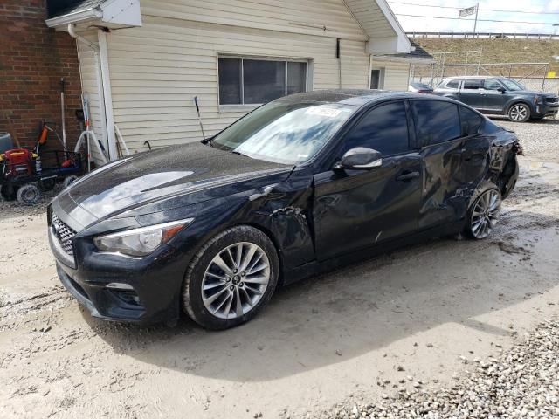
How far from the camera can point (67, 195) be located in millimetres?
3461

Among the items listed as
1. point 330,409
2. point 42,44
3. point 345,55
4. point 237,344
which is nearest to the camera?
point 330,409

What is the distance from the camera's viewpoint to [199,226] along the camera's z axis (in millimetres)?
2861

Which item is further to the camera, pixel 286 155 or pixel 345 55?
pixel 345 55

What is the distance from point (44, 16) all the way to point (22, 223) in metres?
3.82

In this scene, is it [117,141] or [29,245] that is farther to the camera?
[117,141]

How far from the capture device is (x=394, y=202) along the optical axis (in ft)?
12.9

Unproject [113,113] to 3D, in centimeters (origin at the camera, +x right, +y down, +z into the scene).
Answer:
(-276, -160, 733)

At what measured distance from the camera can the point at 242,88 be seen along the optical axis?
9125 millimetres

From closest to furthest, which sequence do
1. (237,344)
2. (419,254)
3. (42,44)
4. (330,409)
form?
(330,409)
(237,344)
(419,254)
(42,44)

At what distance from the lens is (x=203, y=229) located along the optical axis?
9.43 ft

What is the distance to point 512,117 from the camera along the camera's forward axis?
18.6m

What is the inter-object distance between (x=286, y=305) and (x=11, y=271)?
2.59m

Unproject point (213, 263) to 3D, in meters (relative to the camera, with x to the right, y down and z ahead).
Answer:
(-0.45, 0.36, 2.99)

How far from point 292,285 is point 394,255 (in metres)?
1.32

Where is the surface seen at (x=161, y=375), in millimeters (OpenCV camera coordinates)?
(-726, 1020, 2707)

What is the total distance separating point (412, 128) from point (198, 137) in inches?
210

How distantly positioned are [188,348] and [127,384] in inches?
18.1

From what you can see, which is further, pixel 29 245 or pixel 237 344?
pixel 29 245

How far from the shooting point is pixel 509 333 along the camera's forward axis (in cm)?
324

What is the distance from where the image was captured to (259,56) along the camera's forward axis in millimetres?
9148

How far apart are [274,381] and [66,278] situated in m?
1.70

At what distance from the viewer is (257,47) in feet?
29.5
